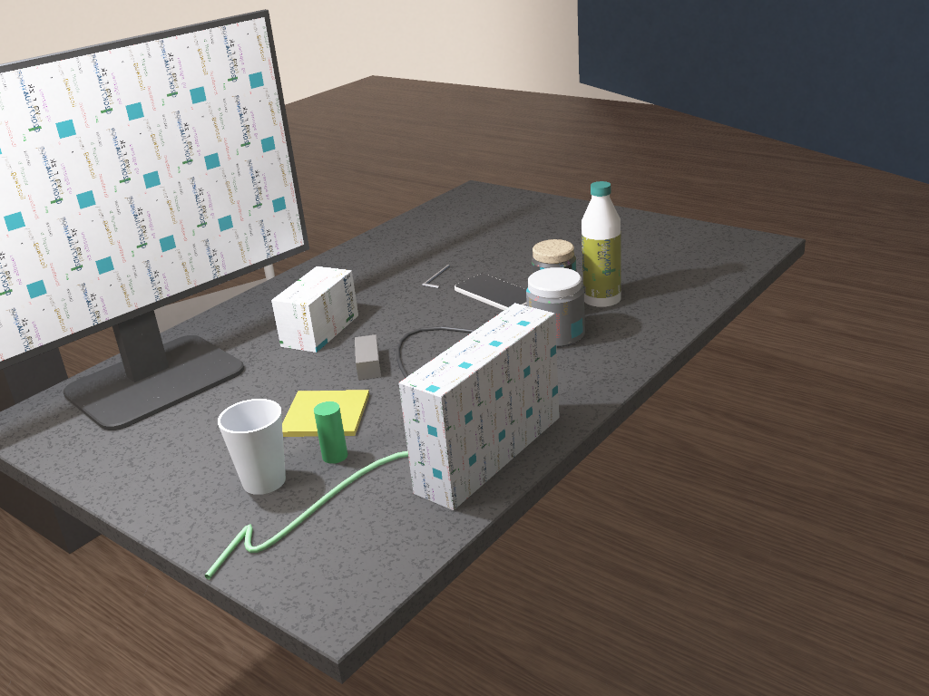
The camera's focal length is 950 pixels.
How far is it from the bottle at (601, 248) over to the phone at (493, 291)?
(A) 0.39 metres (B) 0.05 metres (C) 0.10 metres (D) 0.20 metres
(D) 0.20 metres
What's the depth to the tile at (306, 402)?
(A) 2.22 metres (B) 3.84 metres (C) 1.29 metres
(C) 1.29 metres
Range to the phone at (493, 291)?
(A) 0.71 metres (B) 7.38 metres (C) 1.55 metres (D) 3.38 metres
(C) 1.55 metres
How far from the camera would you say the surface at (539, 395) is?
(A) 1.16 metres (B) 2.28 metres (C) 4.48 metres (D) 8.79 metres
(A) 1.16 metres
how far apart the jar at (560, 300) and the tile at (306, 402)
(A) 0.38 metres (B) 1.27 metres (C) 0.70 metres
(A) 0.38 metres
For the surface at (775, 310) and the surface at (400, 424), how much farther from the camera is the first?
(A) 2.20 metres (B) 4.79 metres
(A) 2.20 metres
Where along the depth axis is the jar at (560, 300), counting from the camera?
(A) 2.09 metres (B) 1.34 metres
(B) 1.34 metres
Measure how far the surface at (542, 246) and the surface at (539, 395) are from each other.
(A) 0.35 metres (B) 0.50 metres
(A) 0.35 metres
